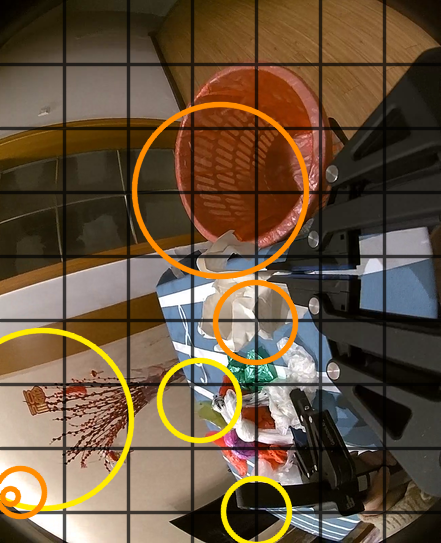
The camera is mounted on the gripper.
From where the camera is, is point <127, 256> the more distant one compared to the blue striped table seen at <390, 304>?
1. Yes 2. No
1
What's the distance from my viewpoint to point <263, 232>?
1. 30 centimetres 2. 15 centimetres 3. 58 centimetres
1
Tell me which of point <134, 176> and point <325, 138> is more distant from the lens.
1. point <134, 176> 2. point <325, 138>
1
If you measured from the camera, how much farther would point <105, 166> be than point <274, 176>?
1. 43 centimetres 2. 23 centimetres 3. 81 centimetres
3
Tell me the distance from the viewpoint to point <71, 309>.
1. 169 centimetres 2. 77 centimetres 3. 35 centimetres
2
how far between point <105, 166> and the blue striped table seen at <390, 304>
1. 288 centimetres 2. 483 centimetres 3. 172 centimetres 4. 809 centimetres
3
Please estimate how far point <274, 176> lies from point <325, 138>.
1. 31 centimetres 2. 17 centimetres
1
